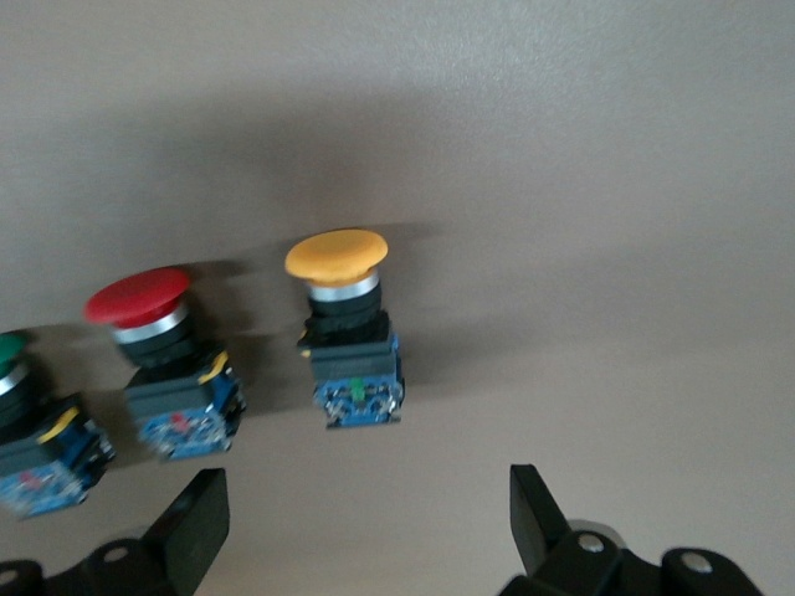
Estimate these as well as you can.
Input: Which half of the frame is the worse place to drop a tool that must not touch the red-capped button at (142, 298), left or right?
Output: left
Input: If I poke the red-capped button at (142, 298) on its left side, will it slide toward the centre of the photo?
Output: yes
